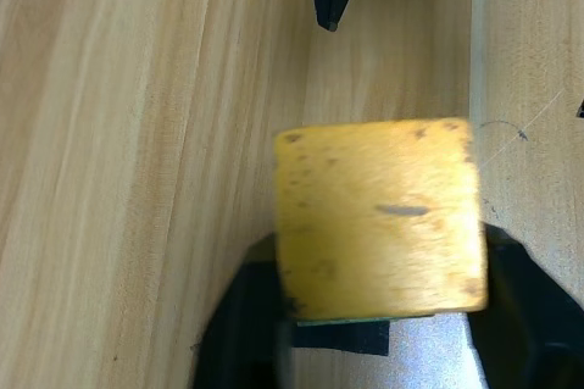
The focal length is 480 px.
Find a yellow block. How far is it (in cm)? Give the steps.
Location: (382, 238)
Opposite edges: (278, 227), (478, 213)
Size in the image = √((478 - 278)² + (227 - 213)²) = 200 px
Actual size ≈ 4.3 cm
Depth = focal length × actual size / size in the image = 480 × 4.3 / 200 = 10.3 cm
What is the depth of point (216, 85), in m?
0.25
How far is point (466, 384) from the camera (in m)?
0.21
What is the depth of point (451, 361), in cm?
21.5
